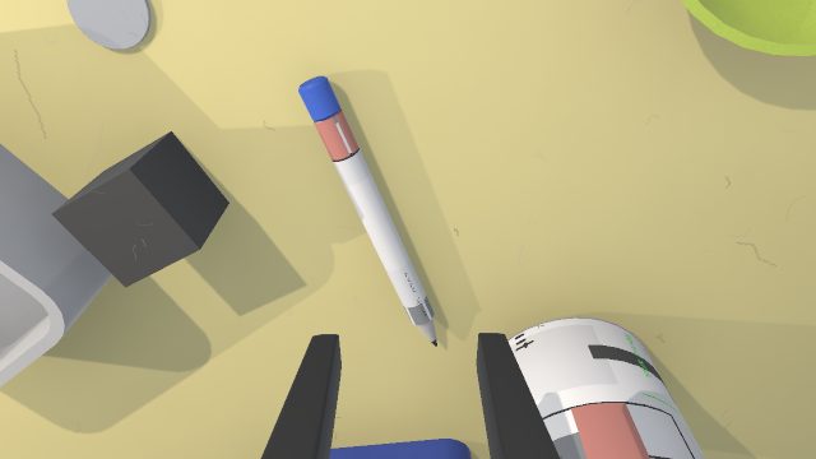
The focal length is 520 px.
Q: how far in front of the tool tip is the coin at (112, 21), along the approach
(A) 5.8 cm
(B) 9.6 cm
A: (B)
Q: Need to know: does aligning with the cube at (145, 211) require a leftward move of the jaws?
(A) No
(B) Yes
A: (B)
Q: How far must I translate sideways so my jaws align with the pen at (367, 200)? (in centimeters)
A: 1.4 cm left
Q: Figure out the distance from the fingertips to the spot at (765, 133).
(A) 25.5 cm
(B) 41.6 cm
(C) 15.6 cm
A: (C)
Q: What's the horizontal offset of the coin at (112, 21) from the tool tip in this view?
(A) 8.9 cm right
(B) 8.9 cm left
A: (B)
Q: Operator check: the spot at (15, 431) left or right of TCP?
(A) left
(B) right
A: (A)
